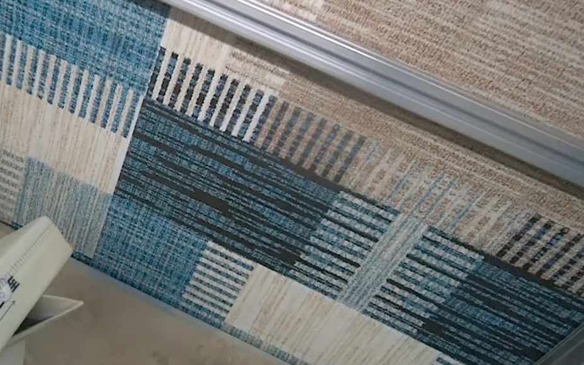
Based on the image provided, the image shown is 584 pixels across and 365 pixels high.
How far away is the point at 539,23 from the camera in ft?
1.49

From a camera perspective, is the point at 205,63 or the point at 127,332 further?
the point at 127,332

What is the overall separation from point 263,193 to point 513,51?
0.27 meters

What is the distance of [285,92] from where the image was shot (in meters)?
0.48

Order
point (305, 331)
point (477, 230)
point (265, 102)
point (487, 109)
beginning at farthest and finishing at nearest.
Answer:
1. point (305, 331)
2. point (477, 230)
3. point (265, 102)
4. point (487, 109)

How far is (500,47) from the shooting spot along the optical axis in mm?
463

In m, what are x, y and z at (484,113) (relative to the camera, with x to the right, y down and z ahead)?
(0.162, -0.060, 0.454)

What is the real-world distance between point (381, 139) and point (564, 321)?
29.8 centimetres

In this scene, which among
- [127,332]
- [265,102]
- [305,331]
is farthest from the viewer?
[305,331]

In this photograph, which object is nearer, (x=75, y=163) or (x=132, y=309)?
(x=75, y=163)

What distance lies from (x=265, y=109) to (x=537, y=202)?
0.958 feet

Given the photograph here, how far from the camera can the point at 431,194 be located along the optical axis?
0.54m

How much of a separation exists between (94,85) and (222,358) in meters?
0.37

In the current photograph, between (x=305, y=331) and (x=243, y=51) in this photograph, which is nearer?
(x=243, y=51)

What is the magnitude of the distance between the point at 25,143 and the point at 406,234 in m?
0.49

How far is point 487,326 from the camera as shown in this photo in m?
0.62

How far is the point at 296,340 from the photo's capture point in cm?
64.6

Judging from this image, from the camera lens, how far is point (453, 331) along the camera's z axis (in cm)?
62.9

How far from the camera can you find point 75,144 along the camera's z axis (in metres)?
0.51

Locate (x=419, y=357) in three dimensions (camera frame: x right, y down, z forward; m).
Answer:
(0.153, 0.213, 0.650)

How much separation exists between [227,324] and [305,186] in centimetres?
24.0

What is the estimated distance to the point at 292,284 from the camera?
604 millimetres

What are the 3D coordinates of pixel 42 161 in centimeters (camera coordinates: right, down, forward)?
(-33.6, -2.5, 51.5)
